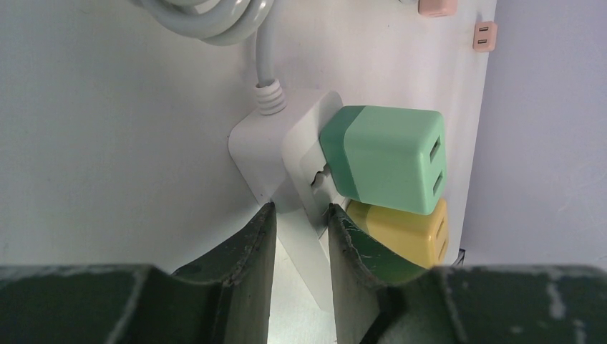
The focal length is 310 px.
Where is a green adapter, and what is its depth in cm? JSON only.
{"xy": [382, 142], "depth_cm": 11.3}
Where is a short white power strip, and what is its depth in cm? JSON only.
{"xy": [277, 154], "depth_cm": 11.7}
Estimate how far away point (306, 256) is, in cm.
16.2
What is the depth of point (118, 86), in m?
0.096
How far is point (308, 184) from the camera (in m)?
0.130
